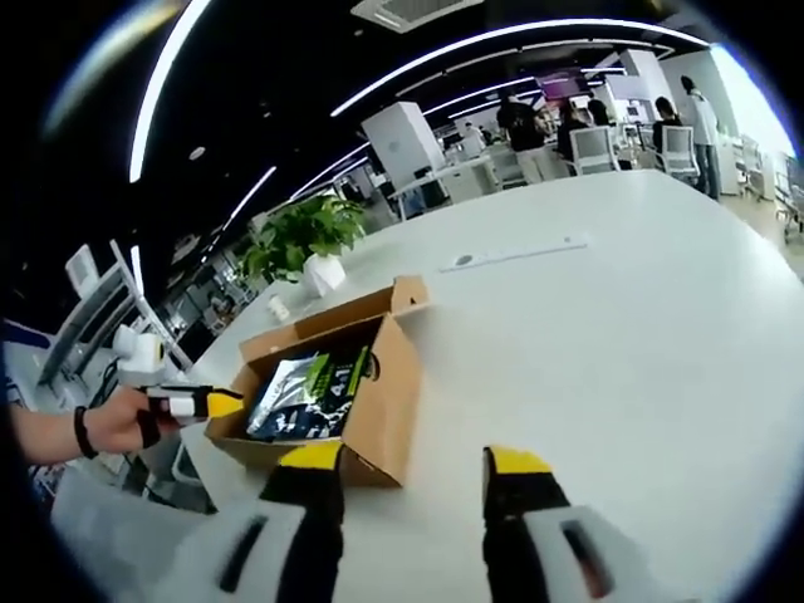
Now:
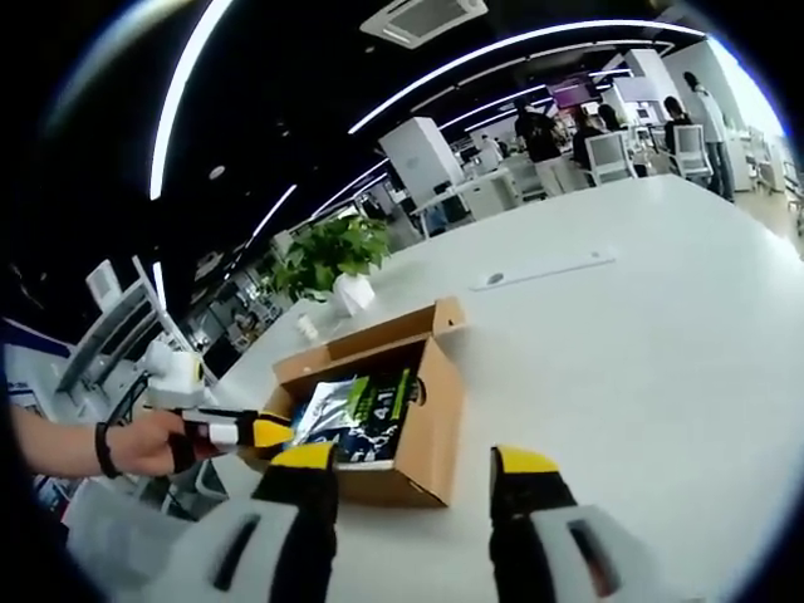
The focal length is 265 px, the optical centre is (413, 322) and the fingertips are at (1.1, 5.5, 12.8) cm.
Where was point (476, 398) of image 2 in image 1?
[436, 378]
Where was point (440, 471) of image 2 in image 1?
[393, 450]
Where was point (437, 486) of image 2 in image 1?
[391, 465]
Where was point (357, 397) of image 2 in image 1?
[316, 374]
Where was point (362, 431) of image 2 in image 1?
[318, 408]
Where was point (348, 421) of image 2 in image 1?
[306, 398]
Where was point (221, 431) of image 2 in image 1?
[180, 404]
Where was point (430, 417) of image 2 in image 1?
[382, 393]
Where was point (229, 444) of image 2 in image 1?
[187, 416]
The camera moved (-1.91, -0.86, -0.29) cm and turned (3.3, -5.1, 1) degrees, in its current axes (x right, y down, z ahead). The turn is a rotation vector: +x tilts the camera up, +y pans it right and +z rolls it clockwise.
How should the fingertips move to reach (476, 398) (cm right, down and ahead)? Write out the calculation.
In image 1: (436, 378)
Lens distortion: too large to triangulate
Depth by eye ≈ 29.6 cm
Right of the camera ≈ 7.5 cm
Down from the camera ≈ 9.0 cm
From the fingertips = (right, down, depth) - fingertips = (7.5, 9.0, 29.6) - (1.1, 5.5, 12.8) = (6.4, 3.5, 16.8) cm
Between the fingers? no
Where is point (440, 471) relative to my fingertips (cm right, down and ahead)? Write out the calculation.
In image 1: (393, 450)
Lens distortion: too large to triangulate
Depth by eye ≈ 20.5 cm
Right of the camera ≈ 2.4 cm
Down from the camera ≈ 13.1 cm
From the fingertips = (right, down, depth) - fingertips = (2.4, 13.1, 20.5) - (1.1, 5.5, 12.8) = (1.3, 7.6, 7.7) cm
Between the fingers? no
